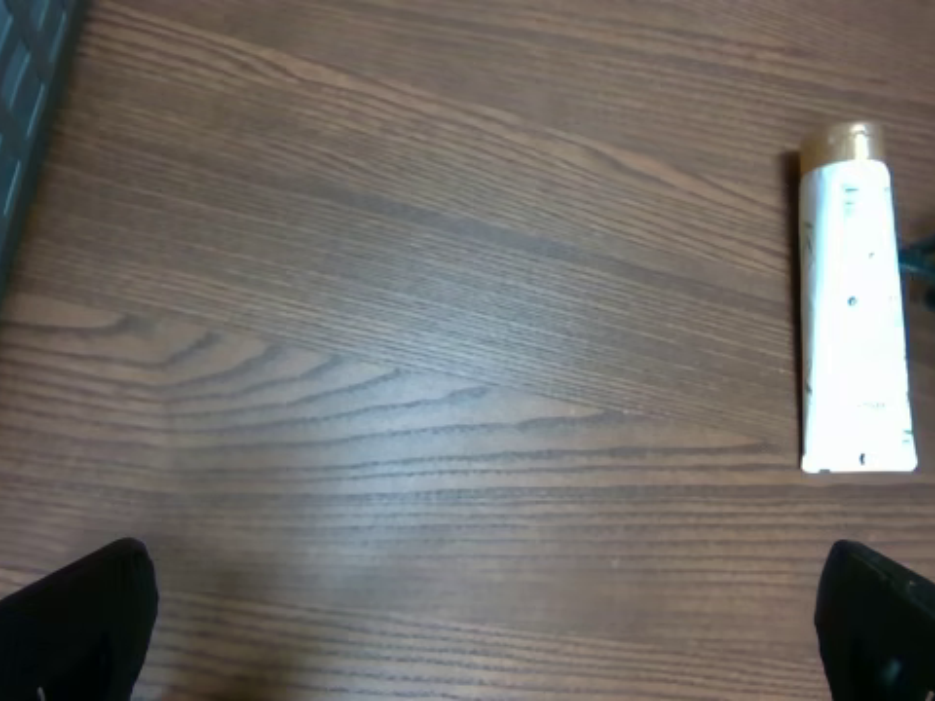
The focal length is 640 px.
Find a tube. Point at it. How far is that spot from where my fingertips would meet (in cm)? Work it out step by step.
Where the fingertips would meet: pixel (470, 576), depth ≈ 9.5 cm
Tube: pixel (856, 390), depth ≈ 36.6 cm
Forward = object depth − fingertip depth = 36.6 − 9.5 = 27.1 cm
Right of the fingertips ≈ 22.2 cm
Down from the fingertips ≈ -1.2 cm
Total distance = √(forward² + right² + down²) = √(27.1² + 22.2² + (-1.2)²) = 35.1 cm
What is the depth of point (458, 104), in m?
0.37
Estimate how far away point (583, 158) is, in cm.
38.2
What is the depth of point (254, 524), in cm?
30.0
